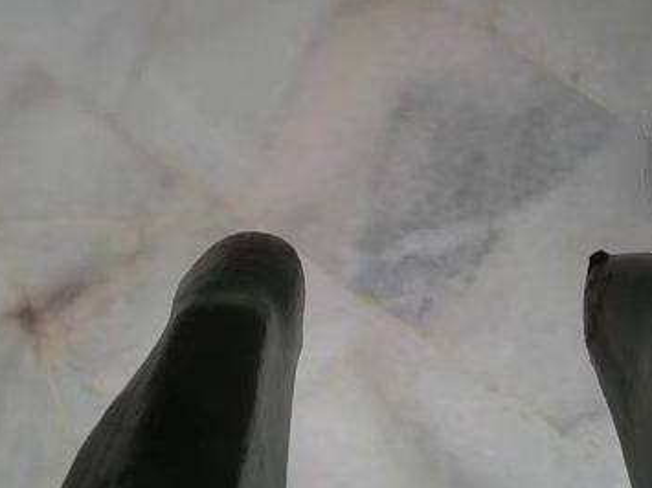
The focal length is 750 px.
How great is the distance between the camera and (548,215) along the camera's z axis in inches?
24.23

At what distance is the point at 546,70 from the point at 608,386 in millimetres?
547

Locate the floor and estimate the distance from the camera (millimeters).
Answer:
[153, 33], 695 millimeters

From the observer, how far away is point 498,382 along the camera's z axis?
0.65m

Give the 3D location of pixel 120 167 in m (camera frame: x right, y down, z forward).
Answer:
(-0.196, -0.074, 0.729)

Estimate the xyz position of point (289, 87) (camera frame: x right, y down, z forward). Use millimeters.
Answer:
(-32, -140, 662)

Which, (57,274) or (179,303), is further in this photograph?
(57,274)

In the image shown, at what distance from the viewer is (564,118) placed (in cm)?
59.9

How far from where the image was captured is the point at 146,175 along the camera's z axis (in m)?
0.72

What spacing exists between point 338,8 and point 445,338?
0.30 m

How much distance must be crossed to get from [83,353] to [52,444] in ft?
0.38

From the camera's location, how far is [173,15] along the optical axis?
686 mm

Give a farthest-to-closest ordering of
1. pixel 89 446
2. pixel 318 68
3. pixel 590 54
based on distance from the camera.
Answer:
pixel 318 68 > pixel 590 54 > pixel 89 446

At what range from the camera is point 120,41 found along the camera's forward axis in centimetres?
71.0

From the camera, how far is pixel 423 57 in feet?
2.04

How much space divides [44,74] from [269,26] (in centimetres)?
24.7

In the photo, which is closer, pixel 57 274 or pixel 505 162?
pixel 505 162

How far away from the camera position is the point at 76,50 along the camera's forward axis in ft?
2.40
